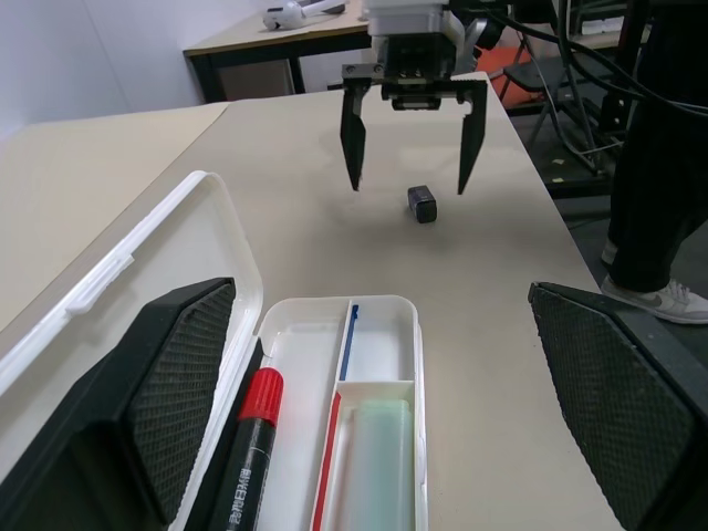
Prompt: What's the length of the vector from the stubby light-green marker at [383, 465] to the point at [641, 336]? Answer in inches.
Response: roughly 4.9 inches

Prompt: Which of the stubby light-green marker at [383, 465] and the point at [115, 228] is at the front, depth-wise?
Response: The stubby light-green marker at [383, 465] is nearer.

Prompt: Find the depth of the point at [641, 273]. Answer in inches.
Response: Looks like 43.5 inches.

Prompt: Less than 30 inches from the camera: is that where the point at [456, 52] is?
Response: yes

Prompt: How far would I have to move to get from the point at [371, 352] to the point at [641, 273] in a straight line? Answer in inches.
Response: Around 45.0 inches.

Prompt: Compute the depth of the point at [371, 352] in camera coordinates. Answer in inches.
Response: Roughly 8.7 inches.

